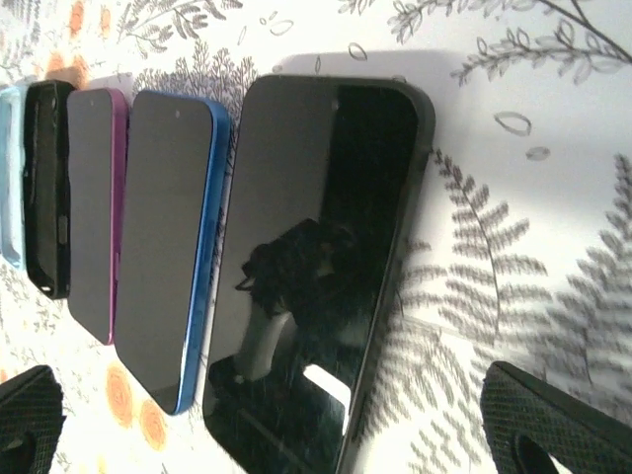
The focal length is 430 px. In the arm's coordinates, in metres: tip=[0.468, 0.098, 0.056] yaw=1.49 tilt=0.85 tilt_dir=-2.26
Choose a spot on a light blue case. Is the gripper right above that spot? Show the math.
Light blue case: at (10, 157)
Going straight down, the gripper lands at: (369, 356)
Gap right in the image: about -0.335 m
Gap up in the image: about 0.106 m
Image right, in the arm's axes = (cos(yaw), sin(yaw)) = (cos(1.49), sin(1.49)) = (0.081, 0.997)
Image up, in the arm's axes = (-sin(yaw), cos(yaw)) = (-0.997, 0.081)
Move = gap right * image right + gap up * image up = -0.335 * (0.081, 0.997) + 0.106 * (-0.997, 0.081) = (-0.133, -0.325) m
Target = tip + move = (0.468, 0.098) + (-0.133, -0.325) = (0.335, -0.227) m
Distance to move = sqrt((-0.133)^2 + (-0.325)^2) = 0.351 m
Lined up (within 0.02 m)? 0.351 >= 0.02, so no
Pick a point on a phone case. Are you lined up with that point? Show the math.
Phone case: at (44, 118)
Going straight down, the gripper lands at: (369, 356)
Gap right in the image: about -0.253 m
Gap up in the image: about 0.122 m
Image right, in the arm's axes = (cos(yaw), sin(yaw)) = (cos(1.49), sin(1.49)) = (0.081, 0.997)
Image up, in the arm's axes = (-sin(yaw), cos(yaw)) = (-0.997, 0.081)
Move = gap right * image right + gap up * image up = -0.253 * (0.081, 0.997) + 0.122 * (-0.997, 0.081) = (-0.142, -0.242) m
Target = tip + move = (0.468, 0.098) + (-0.142, -0.242) = (0.326, -0.144) m
Distance to move = sqrt((-0.142)^2 + (-0.242)^2) = 0.281 m
Lined up (within 0.02 m)? 0.281 >= 0.02, so no
